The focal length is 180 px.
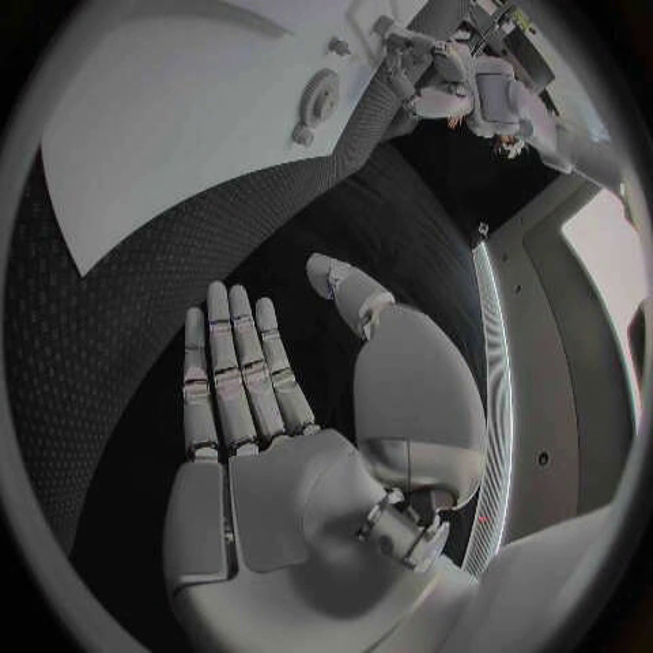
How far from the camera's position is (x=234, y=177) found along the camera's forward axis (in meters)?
0.14

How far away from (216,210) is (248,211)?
0.197 feet

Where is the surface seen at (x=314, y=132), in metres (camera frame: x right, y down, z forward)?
(-0.009, -0.216, 0.202)

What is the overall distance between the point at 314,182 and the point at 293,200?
7.3cm

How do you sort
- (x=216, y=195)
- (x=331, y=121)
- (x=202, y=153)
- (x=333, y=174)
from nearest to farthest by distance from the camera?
1. (x=202, y=153)
2. (x=216, y=195)
3. (x=331, y=121)
4. (x=333, y=174)

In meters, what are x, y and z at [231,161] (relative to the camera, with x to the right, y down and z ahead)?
(-0.078, -0.115, 0.124)

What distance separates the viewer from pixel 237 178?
149 mm

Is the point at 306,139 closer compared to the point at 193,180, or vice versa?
the point at 193,180

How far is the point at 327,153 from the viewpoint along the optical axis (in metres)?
0.29

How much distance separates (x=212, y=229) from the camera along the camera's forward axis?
0.535 feet

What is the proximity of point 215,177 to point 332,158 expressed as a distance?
304 mm

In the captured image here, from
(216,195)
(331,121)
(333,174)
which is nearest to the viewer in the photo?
(216,195)

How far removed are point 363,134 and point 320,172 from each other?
19.5cm

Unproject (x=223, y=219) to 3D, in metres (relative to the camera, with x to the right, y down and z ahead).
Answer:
(-0.106, -0.093, 0.171)

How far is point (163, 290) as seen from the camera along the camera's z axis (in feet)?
0.45

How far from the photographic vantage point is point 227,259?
230mm

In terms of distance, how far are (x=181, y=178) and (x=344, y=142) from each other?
357 millimetres

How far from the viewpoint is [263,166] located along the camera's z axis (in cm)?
16.8

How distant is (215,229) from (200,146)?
0.09 meters

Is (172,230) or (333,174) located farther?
(333,174)

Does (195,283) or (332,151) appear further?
(332,151)

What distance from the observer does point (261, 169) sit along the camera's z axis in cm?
17.0

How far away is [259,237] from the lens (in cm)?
28.2
